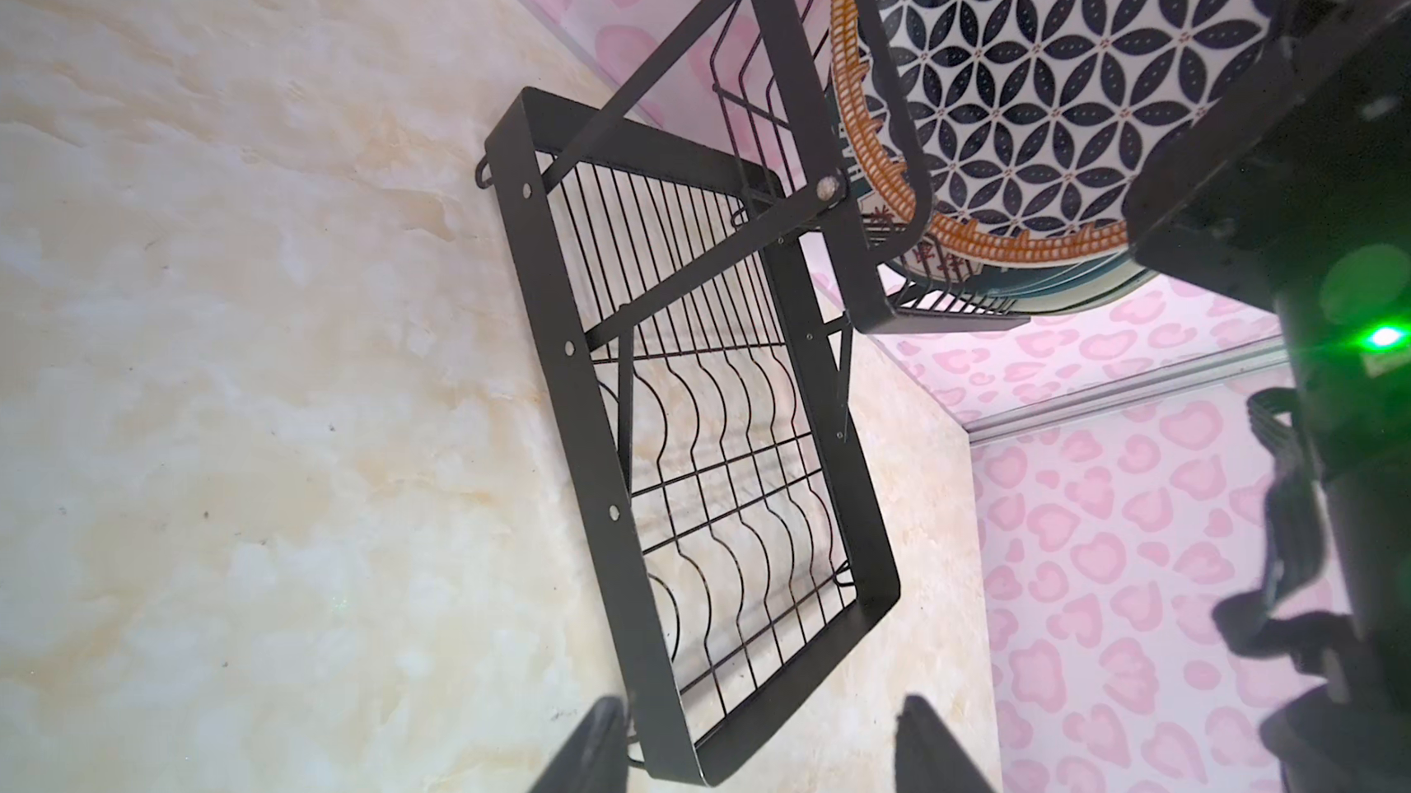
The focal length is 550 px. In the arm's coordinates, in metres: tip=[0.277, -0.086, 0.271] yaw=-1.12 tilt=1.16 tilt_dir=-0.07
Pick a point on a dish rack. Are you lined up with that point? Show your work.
Dish rack: pixel (698, 376)
Spot straight below the gripper: (324, 708)
Offset right in the picture ≈ 0.198 m
Offset up in the picture ≈ 0.239 m
Picture right, in the arm's axes = (cos(yaw), sin(yaw)) = (cos(-1.12), sin(-1.12)) = (0.436, -0.900)
Picture up, in the arm's axes = (-sin(yaw), cos(yaw)) = (0.900, 0.436)
Move = offset right * picture right + offset up * picture up = 0.198 * (0.436, -0.900) + 0.239 * (0.900, 0.436) = (0.301, -0.074) m
Target = tip + move = (0.277, -0.086) + (0.301, -0.074) = (0.578, -0.160) m
Length of the move = sqrt(0.301^2 + (-0.074)^2) = 0.310 m
Lined up (within 0.02 m)? 0.310 >= 0.02, so no
